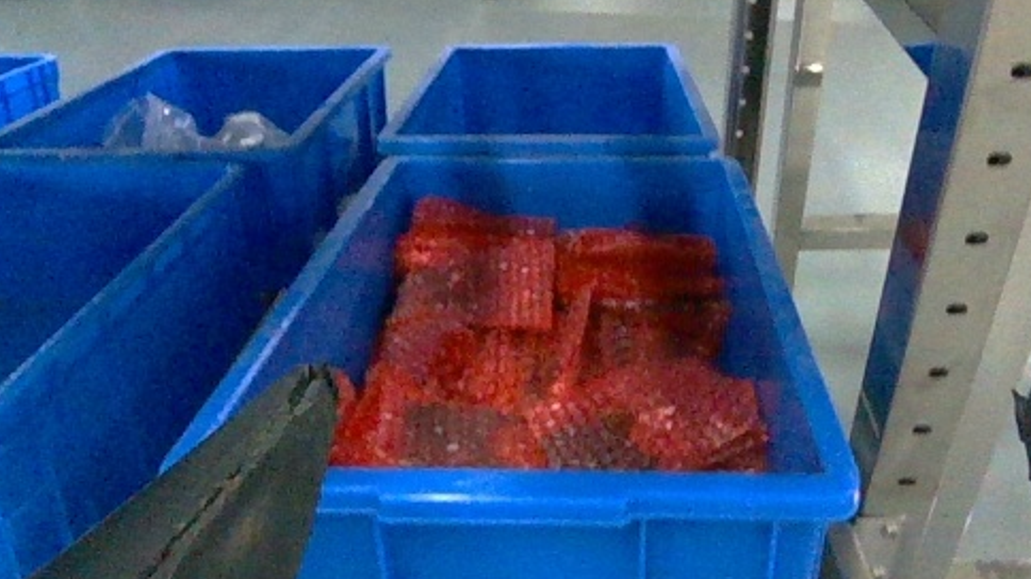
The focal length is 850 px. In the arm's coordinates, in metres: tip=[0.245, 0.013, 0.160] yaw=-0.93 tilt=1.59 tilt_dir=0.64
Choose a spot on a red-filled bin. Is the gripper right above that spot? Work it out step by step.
Red-filled bin: pixel (563, 520)
Spot straight below the gripper: below the image
Error right in the image: about -0.028 m
Error up in the image: about 0.202 m
Image right, in the arm's axes = (cos(yaw), sin(yaw)) = (cos(-0.93), sin(-0.93)) = (0.598, -0.802)
Image up, in the arm's axes = (-sin(yaw), cos(yaw)) = (0.802, 0.598)
Move = error right * image right + error up * image up = -0.028 * (0.598, -0.802) + 0.202 * (0.802, 0.598) = (0.145, 0.143) m
Goal = tip + move = (0.245, 0.013) + (0.145, 0.143) = (0.390, 0.156) m
Distance to move = sqrt(0.145^2 + 0.143^2) = 0.204 m
Lined up (within 0.02 m)? 0.204 >= 0.02, so no
